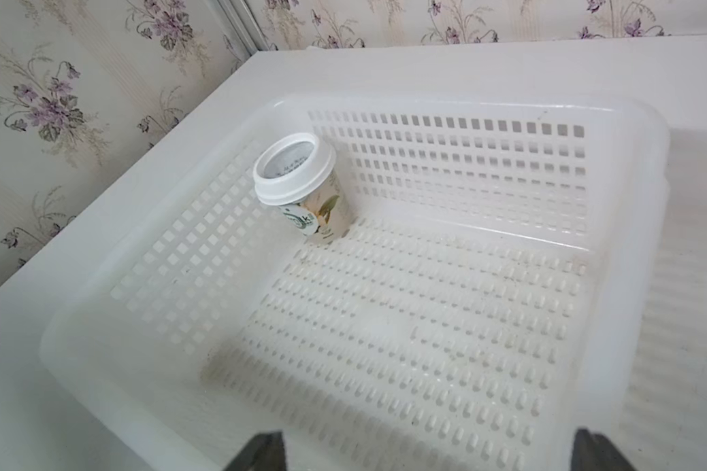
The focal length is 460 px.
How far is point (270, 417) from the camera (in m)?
0.325
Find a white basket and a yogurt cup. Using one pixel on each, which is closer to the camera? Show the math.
White basket: pixel (426, 345), depth ≈ 32.5 cm
Yogurt cup: pixel (294, 178), depth ≈ 37.6 cm
Compare the depths: 32.5 < 37.6
Answer: white basket
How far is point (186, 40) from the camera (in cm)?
78.2
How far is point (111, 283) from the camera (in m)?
0.329
